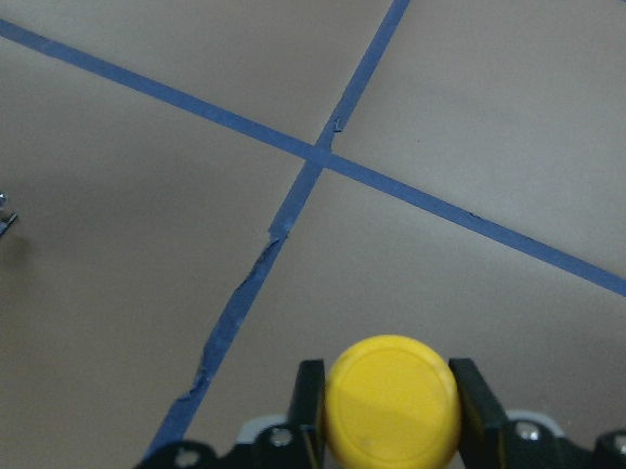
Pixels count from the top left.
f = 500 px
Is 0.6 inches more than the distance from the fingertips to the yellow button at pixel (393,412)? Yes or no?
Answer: no
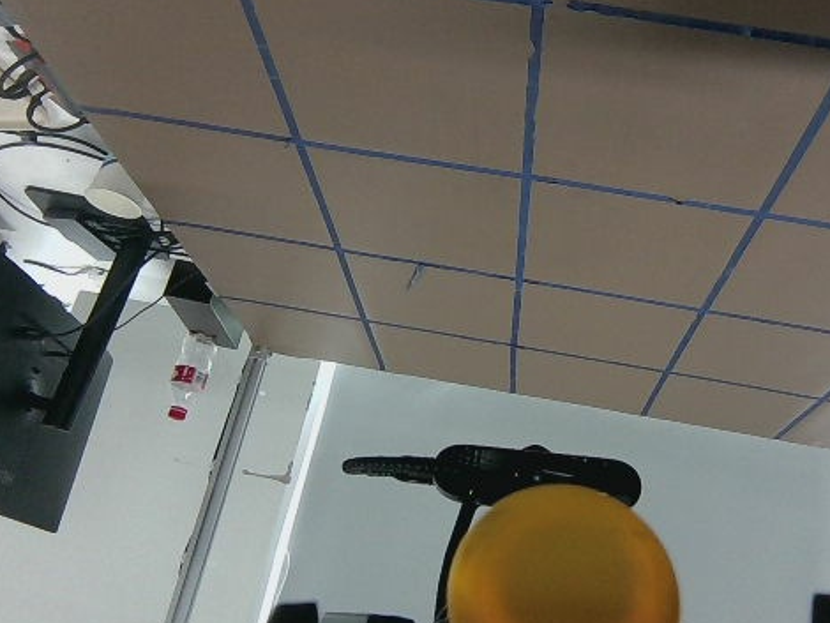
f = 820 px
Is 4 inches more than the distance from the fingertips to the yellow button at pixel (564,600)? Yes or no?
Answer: yes
